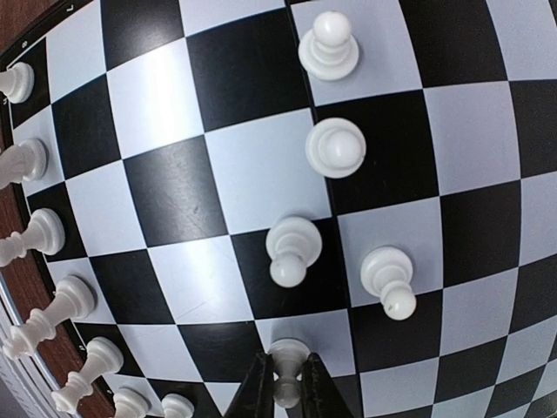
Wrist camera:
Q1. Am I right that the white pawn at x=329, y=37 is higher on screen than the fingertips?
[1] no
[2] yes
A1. [2]

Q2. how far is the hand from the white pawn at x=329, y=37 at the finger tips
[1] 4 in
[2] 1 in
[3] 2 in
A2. [1]

